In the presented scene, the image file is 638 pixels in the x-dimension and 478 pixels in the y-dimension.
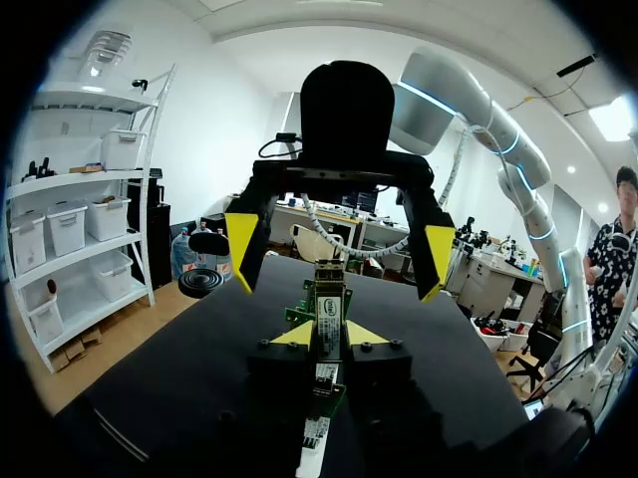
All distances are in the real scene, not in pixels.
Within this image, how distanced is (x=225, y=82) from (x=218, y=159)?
1039 mm

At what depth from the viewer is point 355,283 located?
2.124 ft

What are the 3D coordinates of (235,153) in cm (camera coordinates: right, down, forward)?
(-128.7, -124.4, 251.2)

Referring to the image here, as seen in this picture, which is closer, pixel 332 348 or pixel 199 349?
pixel 332 348

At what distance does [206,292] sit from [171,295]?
2.425ft

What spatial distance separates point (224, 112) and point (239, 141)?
0.548 m

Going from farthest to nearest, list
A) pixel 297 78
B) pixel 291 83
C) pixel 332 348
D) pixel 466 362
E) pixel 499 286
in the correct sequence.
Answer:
pixel 291 83 → pixel 297 78 → pixel 499 286 → pixel 466 362 → pixel 332 348

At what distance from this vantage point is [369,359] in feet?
0.230

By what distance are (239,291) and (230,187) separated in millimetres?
2621

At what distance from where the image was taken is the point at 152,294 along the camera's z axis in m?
1.128

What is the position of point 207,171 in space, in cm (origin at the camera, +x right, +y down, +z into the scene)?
(-145.3, -86.4, 211.4)

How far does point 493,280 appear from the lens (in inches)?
57.93

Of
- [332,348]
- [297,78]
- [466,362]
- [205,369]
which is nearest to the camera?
[332,348]

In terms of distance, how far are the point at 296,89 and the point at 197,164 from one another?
198.9 cm

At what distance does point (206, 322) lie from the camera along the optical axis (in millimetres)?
323

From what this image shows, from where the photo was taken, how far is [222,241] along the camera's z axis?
4.280 feet

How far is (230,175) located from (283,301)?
2666 mm

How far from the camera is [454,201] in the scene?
107.72 inches

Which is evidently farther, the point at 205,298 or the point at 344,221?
the point at 344,221

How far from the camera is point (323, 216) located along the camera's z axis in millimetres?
2465

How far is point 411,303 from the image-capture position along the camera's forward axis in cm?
57.2

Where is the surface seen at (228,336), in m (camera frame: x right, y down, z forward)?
(-0.174, 0.161, 0.310)
